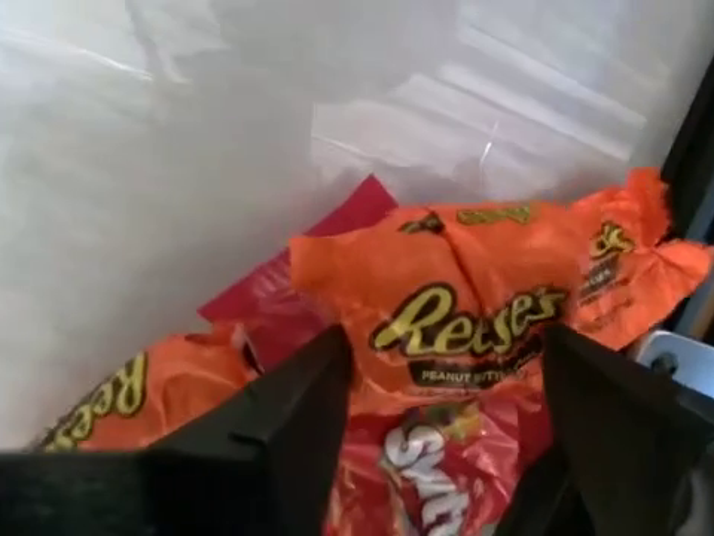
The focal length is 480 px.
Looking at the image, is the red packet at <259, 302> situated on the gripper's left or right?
left
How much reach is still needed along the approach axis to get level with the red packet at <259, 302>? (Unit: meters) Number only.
0.005
